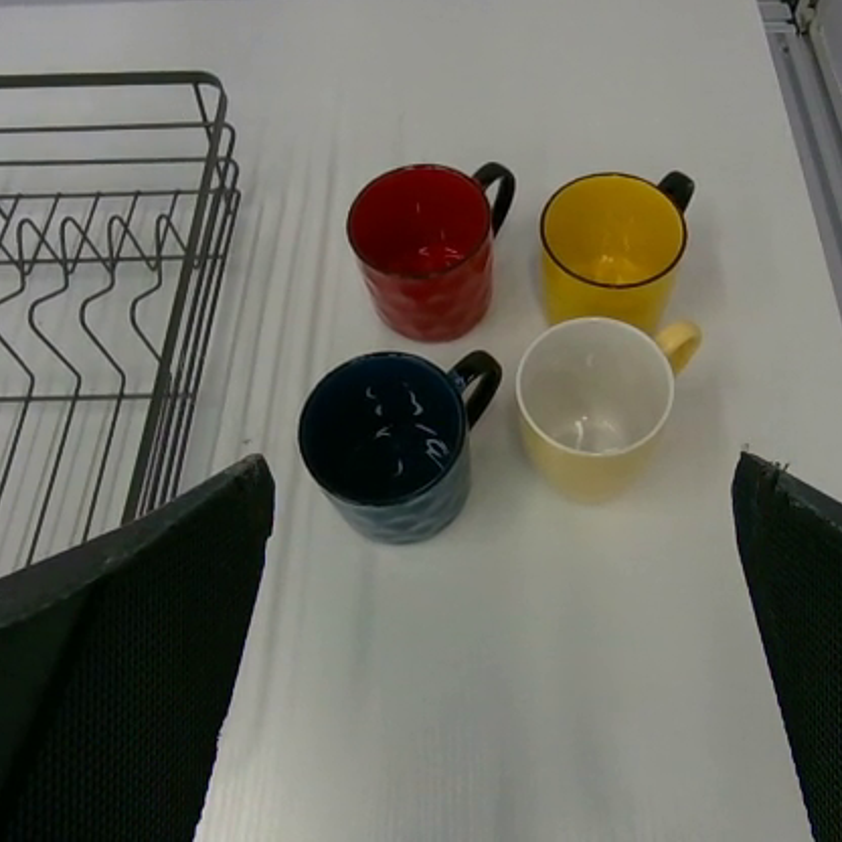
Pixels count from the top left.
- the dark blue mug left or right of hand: left
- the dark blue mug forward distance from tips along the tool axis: 191 millimeters
